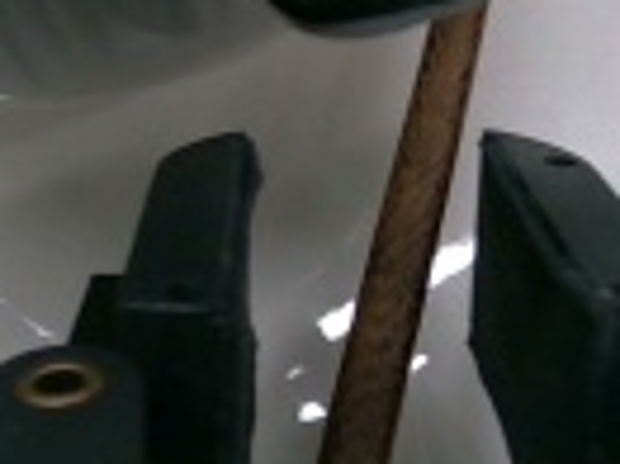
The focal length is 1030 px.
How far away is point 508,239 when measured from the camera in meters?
0.088

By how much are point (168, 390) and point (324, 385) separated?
0.053 meters

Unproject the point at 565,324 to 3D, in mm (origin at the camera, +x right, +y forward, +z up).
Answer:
(18, 76, -7)

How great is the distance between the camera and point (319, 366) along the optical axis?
126 millimetres

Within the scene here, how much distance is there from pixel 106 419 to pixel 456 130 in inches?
1.58

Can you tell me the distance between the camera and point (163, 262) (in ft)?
0.257

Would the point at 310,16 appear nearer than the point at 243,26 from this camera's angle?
Yes

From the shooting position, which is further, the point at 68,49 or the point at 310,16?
the point at 68,49

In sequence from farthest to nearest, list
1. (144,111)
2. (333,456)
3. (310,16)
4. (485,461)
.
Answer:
(144,111) > (485,461) > (333,456) > (310,16)

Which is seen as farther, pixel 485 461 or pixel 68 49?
pixel 485 461

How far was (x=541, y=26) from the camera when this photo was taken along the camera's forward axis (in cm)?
14.3

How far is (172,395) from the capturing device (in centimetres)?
7.4

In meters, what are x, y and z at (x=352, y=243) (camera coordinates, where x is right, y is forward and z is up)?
(0.005, 0.133, -0.001)

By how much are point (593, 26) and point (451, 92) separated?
6.2 centimetres

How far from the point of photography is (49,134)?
13.9cm

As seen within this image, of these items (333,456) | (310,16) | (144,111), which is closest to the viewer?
(310,16)

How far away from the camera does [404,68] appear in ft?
0.465

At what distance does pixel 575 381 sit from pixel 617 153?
67 mm

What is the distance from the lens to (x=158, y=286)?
75 mm

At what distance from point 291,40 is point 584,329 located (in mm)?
81

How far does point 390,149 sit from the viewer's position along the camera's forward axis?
137 mm

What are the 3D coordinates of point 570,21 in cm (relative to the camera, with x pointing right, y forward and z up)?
(3.6, 14.3, 2.9)
